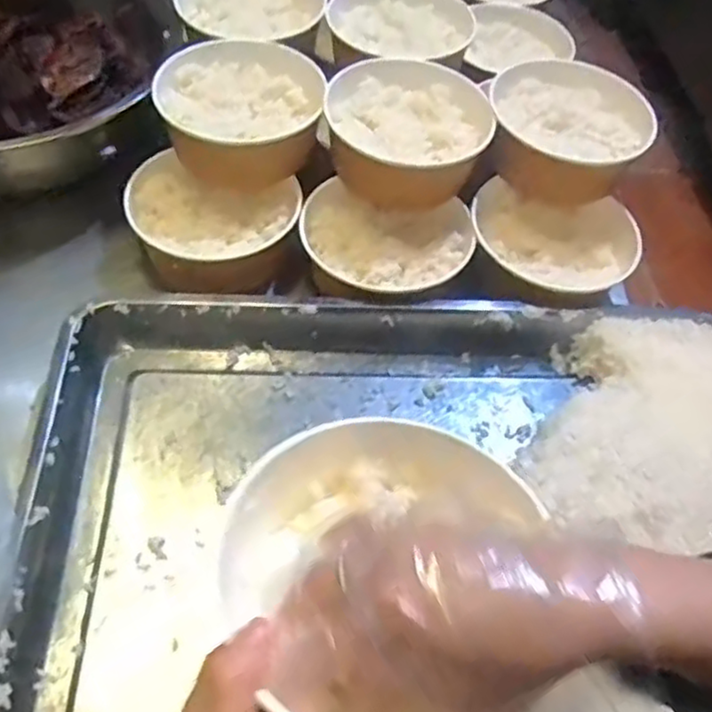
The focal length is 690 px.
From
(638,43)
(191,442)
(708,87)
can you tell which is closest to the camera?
(191,442)

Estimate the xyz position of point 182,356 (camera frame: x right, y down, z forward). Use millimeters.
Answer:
(-149, 0, 592)

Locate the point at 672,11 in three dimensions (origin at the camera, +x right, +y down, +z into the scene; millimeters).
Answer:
(876, -954, 1868)

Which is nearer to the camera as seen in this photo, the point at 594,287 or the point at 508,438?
the point at 508,438

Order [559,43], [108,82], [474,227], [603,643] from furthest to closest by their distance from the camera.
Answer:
[559,43], [108,82], [474,227], [603,643]

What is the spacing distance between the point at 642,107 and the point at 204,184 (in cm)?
43.8

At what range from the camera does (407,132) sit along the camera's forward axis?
2.152 feet

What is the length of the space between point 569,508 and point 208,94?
0.49 metres

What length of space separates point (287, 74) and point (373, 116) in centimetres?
10.2

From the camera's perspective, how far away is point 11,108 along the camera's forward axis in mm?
639

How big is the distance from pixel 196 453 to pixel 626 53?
206.1 centimetres

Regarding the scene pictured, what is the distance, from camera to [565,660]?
238 mm

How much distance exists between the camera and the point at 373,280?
61.9 cm

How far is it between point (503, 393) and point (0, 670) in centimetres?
41.8

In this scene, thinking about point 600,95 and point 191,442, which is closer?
point 191,442

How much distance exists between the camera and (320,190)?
65.1cm

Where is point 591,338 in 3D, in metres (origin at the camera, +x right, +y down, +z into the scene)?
(0.206, -0.016, 0.601)

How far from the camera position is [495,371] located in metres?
0.62

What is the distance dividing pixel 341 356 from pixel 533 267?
0.645ft

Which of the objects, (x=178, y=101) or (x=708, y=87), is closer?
(x=178, y=101)

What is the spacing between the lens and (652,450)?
52.8 cm

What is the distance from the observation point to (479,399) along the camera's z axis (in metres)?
0.59

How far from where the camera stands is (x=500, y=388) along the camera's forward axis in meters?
0.61
